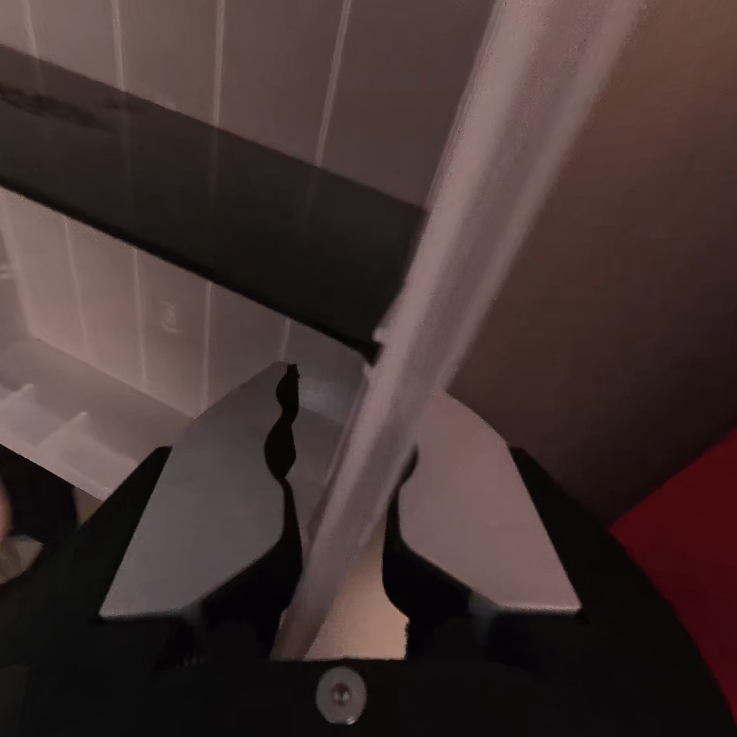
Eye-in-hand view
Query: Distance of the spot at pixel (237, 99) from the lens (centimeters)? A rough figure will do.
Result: 13cm.
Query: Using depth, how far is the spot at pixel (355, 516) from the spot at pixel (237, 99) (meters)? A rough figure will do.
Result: 0.12m.
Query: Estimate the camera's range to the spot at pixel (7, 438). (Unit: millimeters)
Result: 185mm.
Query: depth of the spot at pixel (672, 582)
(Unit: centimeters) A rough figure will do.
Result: 11cm.
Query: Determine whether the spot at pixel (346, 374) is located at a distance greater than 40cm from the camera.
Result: No.
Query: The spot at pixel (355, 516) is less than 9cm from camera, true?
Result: Yes.
